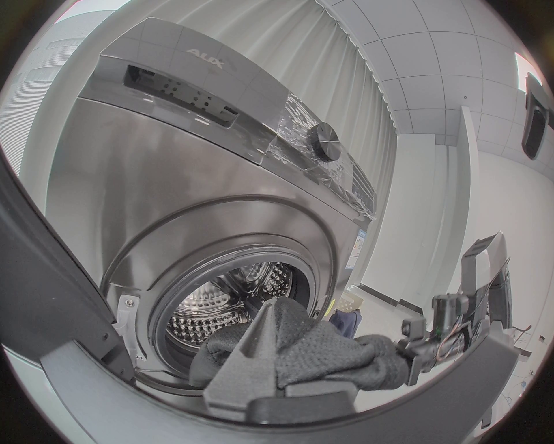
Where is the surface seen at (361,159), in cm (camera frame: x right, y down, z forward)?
(82.4, -60.6, 127.1)

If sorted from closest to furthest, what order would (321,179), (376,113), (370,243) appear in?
(321,179)
(376,113)
(370,243)

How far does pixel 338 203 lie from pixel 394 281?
2391 millimetres

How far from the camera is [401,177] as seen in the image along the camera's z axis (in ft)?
6.325

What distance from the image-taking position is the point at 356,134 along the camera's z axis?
1.138 metres

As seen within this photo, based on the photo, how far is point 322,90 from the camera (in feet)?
2.640

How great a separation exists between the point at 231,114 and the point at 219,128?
0.061ft

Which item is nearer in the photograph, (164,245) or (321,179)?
(164,245)

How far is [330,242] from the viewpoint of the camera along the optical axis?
28.5 centimetres

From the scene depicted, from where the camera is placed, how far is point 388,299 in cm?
173.7

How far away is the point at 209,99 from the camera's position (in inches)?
4.18

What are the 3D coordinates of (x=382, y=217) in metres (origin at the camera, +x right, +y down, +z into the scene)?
(1.681, -0.068, 2.065)

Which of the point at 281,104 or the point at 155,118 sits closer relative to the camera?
the point at 155,118

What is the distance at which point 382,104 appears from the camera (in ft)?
4.822

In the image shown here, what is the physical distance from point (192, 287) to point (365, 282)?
258.6 cm

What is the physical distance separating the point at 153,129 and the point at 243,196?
0.359 feet

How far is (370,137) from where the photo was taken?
132.2cm

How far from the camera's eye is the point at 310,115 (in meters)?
0.185

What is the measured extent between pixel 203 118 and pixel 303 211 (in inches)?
6.79

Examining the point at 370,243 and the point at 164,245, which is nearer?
the point at 164,245

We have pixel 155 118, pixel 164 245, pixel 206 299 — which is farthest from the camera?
pixel 206 299

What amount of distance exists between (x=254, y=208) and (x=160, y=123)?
131 mm

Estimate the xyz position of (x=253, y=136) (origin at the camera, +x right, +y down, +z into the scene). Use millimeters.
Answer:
(-24, -89, 143)
